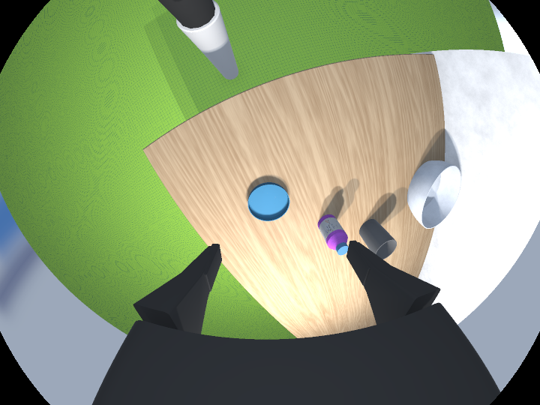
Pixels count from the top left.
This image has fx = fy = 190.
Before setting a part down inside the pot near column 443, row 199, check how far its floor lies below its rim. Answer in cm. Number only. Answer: 9
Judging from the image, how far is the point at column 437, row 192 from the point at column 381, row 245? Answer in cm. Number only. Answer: 37
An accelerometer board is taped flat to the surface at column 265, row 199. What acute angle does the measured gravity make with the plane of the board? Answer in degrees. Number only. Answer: 90
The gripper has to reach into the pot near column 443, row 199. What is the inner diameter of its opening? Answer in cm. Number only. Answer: 22
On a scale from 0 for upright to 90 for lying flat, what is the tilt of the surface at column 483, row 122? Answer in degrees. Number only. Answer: 0
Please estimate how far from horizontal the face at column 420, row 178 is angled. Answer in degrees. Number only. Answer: 77
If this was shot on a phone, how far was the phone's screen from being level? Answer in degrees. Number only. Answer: 30
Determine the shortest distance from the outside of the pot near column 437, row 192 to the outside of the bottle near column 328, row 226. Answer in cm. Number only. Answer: 25
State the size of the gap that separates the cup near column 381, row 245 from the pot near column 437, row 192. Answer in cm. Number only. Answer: 11
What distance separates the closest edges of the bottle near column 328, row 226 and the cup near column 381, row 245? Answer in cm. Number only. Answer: 10
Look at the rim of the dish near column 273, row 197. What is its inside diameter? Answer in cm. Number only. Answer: 10
